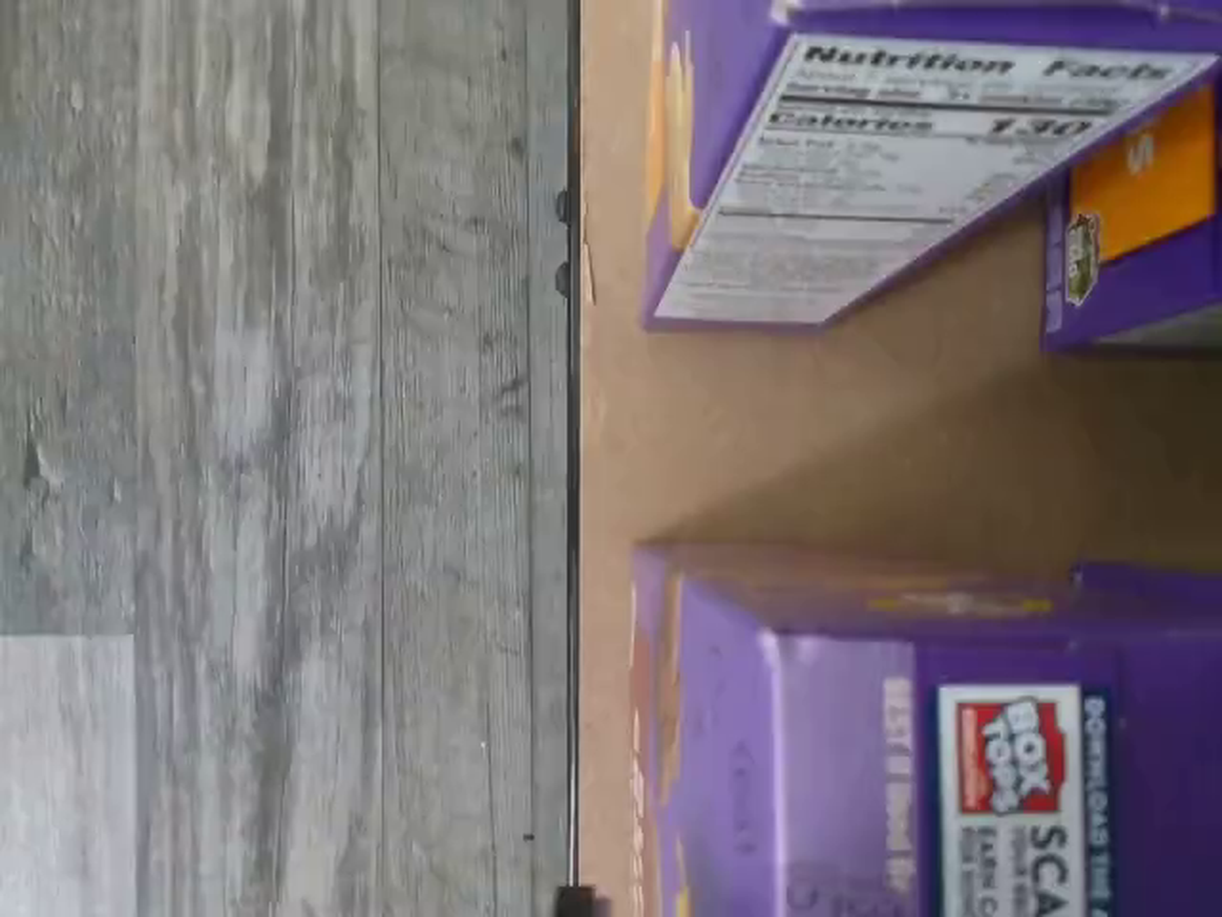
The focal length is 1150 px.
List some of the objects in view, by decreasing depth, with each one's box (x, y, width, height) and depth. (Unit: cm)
- purple cardboard box: [1043, 88, 179, 262]; 25.3 cm
- purple cardboard box: [643, 0, 579, 329]; 14.3 cm
- purple cardboard box: [630, 548, 592, 369]; 10.1 cm

